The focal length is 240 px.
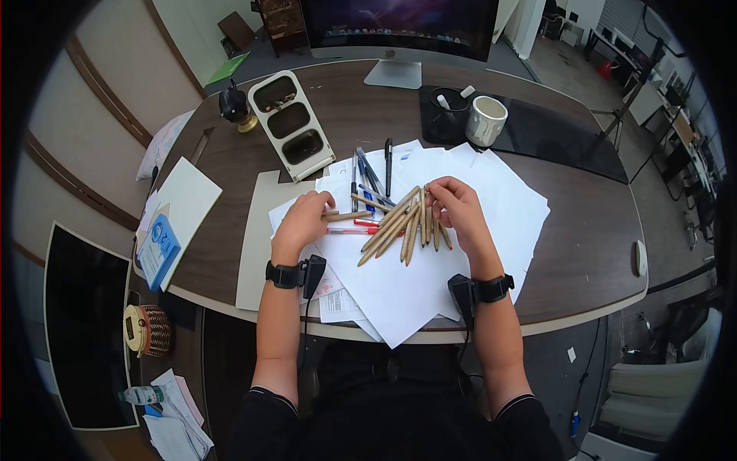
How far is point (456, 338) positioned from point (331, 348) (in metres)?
0.324

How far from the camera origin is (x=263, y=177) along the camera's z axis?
510 millimetres

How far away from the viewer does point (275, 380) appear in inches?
10.65

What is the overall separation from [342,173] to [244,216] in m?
0.246

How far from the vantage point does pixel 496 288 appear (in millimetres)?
304

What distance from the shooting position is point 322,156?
0.477 metres

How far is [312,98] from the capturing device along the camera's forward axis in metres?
0.618

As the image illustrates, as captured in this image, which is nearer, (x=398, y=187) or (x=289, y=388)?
(x=289, y=388)

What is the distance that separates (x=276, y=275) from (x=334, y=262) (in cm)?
12.3

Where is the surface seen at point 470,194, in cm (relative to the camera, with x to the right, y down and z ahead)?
(14.7, -5.9, 33.2)

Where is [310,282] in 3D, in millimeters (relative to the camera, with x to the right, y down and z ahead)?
(-101, 77, 360)

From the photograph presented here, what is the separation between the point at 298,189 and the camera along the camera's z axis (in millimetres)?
489

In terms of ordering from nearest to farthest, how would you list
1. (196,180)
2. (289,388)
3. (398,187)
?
(289,388)
(398,187)
(196,180)

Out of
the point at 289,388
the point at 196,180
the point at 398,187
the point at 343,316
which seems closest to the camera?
the point at 289,388

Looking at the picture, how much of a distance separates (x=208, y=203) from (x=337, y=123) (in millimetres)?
404

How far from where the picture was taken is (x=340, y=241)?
1.428 ft

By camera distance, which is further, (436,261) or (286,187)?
(286,187)

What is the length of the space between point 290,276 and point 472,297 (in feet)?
0.890

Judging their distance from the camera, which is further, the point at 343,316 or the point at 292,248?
the point at 343,316

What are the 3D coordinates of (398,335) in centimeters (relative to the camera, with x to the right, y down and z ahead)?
(4.1, 16.8, 36.0)

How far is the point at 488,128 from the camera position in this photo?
42.8cm

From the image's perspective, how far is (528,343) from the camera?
40.52 inches

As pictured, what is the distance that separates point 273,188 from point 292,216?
19.4 cm
